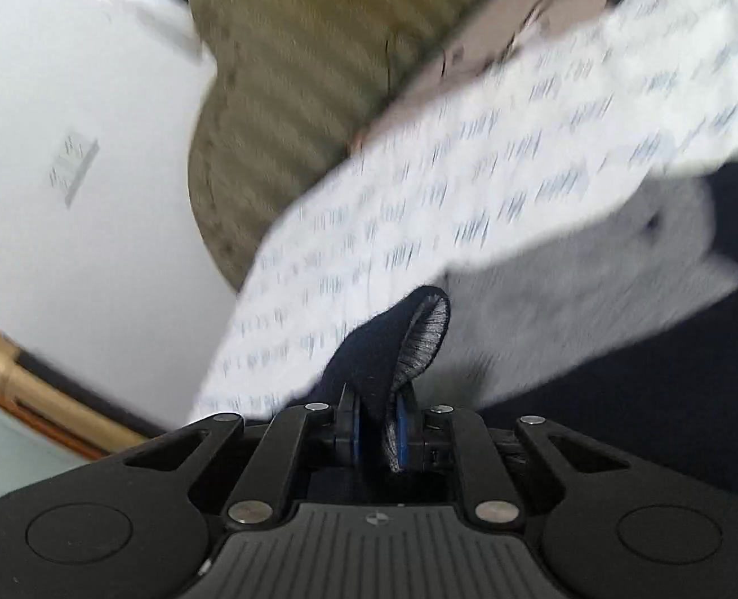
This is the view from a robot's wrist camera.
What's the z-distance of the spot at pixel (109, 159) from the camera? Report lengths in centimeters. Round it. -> 74
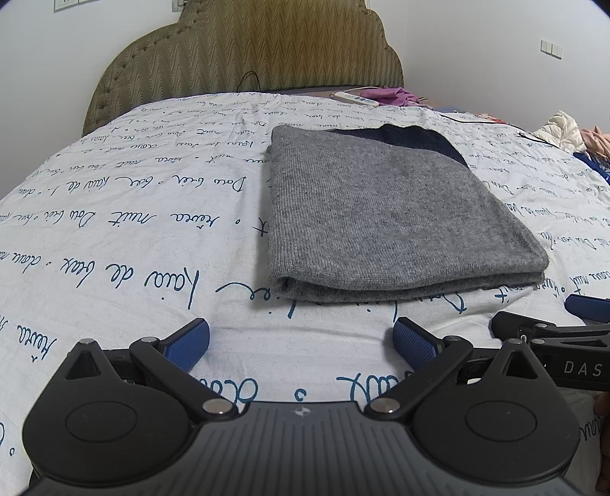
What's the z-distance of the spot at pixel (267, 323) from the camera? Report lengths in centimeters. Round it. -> 14
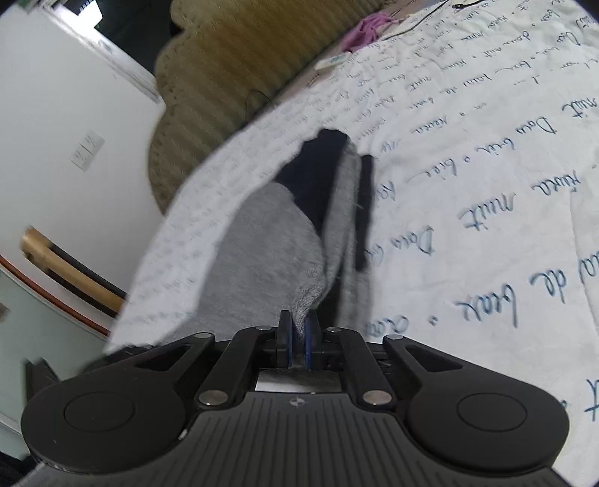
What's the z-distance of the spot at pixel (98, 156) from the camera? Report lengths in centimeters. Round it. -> 91
